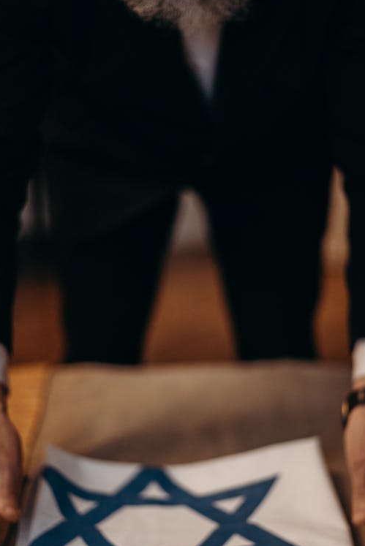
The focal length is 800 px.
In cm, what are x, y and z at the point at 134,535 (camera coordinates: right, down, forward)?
(-5, 26, 79)

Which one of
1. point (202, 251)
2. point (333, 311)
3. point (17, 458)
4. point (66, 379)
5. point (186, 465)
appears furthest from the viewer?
point (202, 251)

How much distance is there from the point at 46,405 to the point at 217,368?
0.25 metres

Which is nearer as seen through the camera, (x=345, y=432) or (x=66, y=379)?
(x=345, y=432)

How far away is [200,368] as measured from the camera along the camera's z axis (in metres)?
1.15

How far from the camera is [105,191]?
45.4 inches

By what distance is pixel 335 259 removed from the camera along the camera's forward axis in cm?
275

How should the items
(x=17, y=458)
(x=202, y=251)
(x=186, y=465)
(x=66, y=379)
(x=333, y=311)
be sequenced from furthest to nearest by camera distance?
(x=202, y=251) > (x=333, y=311) > (x=66, y=379) > (x=186, y=465) > (x=17, y=458)

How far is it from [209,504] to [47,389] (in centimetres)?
33

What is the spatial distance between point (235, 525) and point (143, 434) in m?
0.23

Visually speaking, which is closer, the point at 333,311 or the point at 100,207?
the point at 100,207

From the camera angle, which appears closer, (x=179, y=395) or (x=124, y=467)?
(x=124, y=467)

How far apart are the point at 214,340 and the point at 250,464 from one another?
1365 mm

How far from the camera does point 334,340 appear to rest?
2216 mm

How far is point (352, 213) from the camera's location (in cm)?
96

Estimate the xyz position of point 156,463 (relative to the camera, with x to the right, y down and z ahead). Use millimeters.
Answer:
(-30, 225, 947)

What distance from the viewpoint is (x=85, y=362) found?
130 cm

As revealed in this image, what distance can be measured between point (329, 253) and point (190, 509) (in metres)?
2.00

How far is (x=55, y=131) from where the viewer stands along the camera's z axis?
1.16 metres

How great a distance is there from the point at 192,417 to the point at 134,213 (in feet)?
1.02

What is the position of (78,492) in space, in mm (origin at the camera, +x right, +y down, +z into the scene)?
(-111, 234, 854)

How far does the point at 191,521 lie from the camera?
815 millimetres

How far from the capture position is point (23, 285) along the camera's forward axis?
2.65 metres
